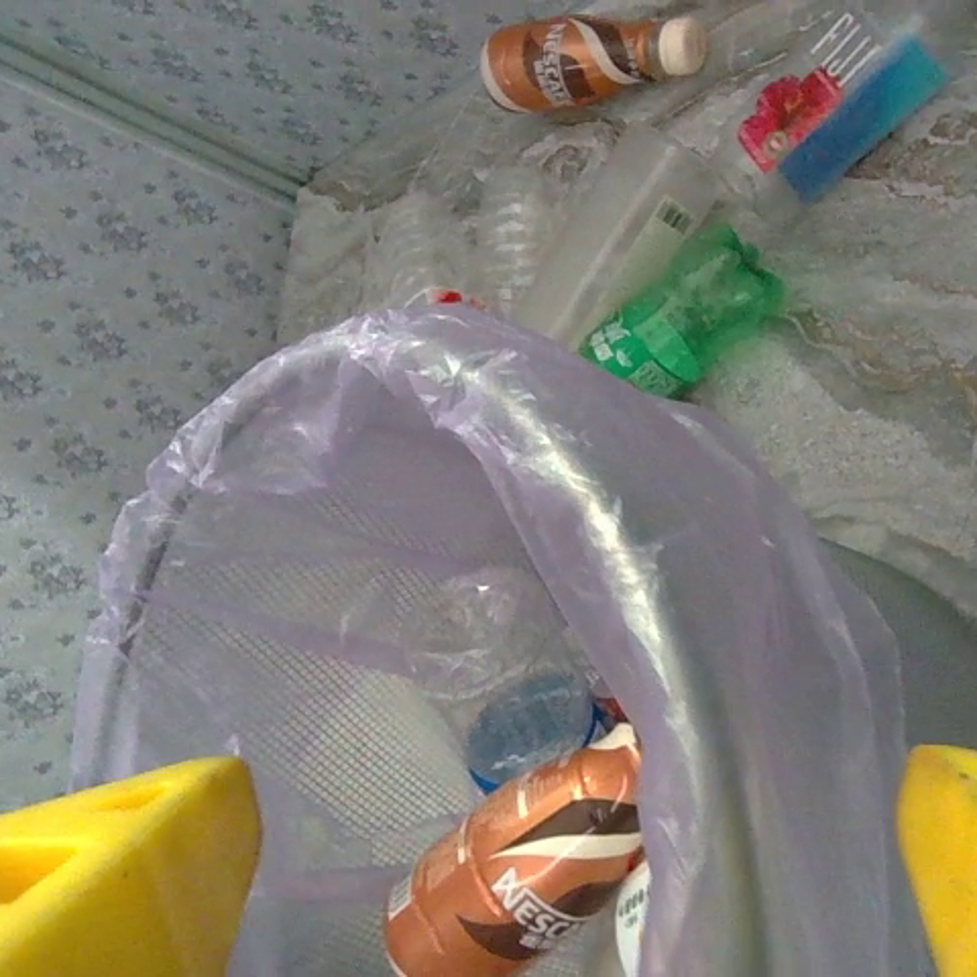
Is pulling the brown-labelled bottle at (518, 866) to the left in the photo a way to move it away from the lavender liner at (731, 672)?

Yes.

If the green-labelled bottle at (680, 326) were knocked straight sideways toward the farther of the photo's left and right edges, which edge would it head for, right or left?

Left.

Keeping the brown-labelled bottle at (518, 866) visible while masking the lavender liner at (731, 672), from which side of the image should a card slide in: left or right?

Right.

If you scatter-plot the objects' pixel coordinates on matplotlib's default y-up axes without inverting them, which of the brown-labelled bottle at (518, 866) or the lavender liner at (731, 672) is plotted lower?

The lavender liner.

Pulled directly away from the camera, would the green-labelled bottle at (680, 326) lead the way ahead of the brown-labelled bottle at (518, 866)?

Yes.

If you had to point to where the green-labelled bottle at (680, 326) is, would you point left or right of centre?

Right.

